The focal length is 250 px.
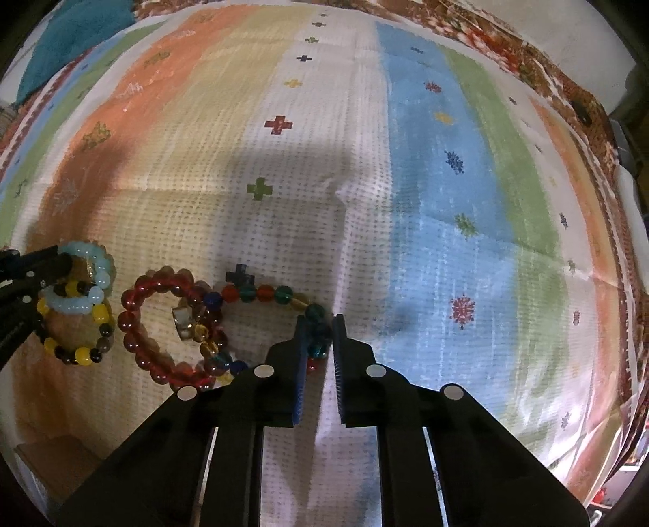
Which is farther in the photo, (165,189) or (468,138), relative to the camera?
(468,138)

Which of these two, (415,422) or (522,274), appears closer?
(415,422)

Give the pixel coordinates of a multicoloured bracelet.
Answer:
(259, 293)

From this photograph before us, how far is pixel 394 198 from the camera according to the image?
0.497 ft

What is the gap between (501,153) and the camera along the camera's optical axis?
192 mm

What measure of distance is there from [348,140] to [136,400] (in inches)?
8.68

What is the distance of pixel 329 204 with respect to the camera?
144 millimetres

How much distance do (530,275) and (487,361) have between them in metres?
0.089

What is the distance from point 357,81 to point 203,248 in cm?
19.8

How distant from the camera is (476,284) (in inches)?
5.73

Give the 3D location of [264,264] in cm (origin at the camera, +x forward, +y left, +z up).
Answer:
(13.1, 3.2, 0.0)

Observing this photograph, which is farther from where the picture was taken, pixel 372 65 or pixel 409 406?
pixel 372 65

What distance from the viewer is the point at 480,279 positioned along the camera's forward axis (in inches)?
5.79

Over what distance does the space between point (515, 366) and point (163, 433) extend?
212 millimetres

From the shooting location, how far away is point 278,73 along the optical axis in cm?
17.7

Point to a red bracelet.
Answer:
[134, 324]

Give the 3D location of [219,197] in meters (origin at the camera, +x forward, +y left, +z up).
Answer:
(0.139, 0.064, 0.041)

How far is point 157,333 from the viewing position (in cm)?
11.4

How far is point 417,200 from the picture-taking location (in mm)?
153
